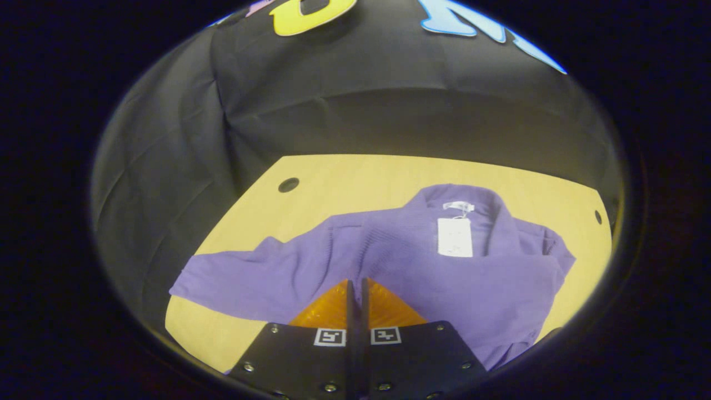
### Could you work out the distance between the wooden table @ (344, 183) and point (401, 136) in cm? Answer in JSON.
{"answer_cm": 18.8}

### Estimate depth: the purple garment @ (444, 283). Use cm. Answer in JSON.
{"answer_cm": 17.0}

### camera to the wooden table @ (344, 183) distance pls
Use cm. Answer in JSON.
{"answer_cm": 37.7}

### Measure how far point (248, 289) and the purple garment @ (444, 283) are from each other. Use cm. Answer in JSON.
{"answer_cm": 27.2}

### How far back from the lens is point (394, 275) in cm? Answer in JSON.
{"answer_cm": 19.6}

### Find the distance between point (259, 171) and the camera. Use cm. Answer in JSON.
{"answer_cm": 74.7}

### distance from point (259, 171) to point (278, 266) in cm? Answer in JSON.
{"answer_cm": 68.4}

